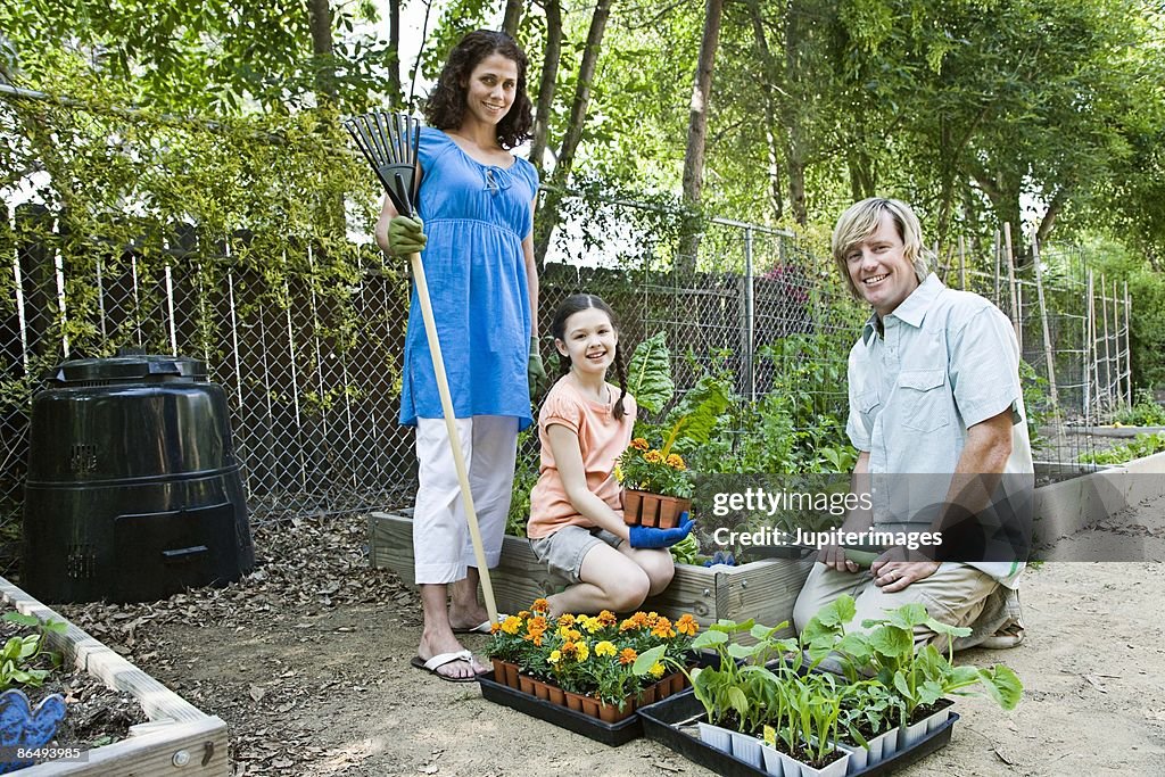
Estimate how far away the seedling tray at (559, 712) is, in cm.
200.4
